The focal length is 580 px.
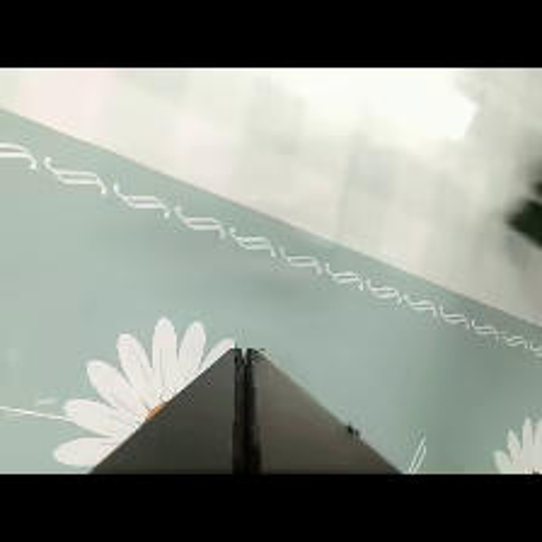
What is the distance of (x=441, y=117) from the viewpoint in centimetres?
41.6

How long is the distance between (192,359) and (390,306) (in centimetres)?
14.6

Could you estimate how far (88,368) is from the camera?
28.0cm

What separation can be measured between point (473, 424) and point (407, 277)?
121 mm

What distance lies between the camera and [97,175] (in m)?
0.29

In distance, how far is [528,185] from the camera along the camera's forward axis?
0.46 metres

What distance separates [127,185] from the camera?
0.29m

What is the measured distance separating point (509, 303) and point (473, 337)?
49 mm

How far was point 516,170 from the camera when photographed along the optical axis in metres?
0.46

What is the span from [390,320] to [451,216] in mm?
95

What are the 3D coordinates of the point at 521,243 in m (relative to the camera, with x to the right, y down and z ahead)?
(0.211, -0.029, 0.456)

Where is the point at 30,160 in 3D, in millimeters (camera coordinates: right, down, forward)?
(-104, -56, 271)

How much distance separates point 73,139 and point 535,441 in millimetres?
401

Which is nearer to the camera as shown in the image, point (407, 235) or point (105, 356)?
point (105, 356)

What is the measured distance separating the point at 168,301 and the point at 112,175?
70 mm

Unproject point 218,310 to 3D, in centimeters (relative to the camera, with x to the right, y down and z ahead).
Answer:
(-1.8, 1.7, 31.8)

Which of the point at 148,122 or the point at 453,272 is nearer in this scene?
the point at 148,122

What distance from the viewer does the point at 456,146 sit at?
0.42m

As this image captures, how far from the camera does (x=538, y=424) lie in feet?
1.49

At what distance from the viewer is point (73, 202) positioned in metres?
0.28
